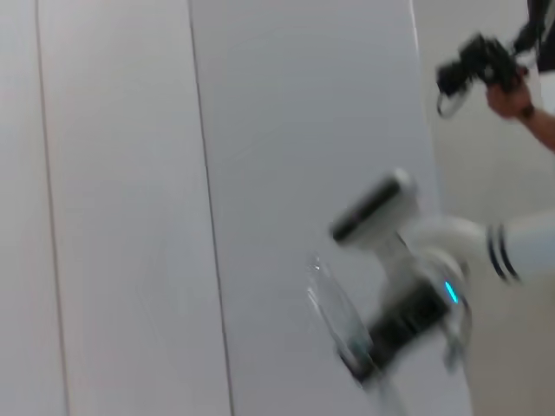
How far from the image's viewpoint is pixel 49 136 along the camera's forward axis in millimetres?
590

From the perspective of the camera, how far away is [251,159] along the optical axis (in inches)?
37.23

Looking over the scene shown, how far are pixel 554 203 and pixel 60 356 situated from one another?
1.715 metres

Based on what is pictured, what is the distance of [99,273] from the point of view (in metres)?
0.639

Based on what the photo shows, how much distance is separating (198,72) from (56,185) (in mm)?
458

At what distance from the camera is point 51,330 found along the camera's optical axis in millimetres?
555

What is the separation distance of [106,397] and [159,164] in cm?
34.3

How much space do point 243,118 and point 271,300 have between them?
0.330 meters

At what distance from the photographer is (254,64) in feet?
3.127

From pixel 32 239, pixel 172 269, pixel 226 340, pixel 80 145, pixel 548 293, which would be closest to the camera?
pixel 32 239

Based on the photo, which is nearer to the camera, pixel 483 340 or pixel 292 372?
pixel 292 372

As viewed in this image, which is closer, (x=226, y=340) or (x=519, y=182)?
(x=226, y=340)

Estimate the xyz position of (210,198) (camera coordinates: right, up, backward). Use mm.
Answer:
(-112, 21, -958)

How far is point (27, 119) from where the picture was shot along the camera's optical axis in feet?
1.837

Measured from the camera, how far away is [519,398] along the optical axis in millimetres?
1760

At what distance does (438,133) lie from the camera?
73.56 inches

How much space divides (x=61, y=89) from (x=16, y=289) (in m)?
0.238

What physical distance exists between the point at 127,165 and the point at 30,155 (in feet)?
0.577

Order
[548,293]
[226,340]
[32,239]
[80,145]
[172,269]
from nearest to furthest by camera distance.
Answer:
[32,239]
[80,145]
[172,269]
[226,340]
[548,293]

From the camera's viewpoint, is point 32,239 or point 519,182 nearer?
point 32,239

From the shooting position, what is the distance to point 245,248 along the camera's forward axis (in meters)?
0.939

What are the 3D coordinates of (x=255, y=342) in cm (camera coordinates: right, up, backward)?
(-2.9, -23.1, -92.3)

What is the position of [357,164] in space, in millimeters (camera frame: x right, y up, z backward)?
(148, 80, -907)
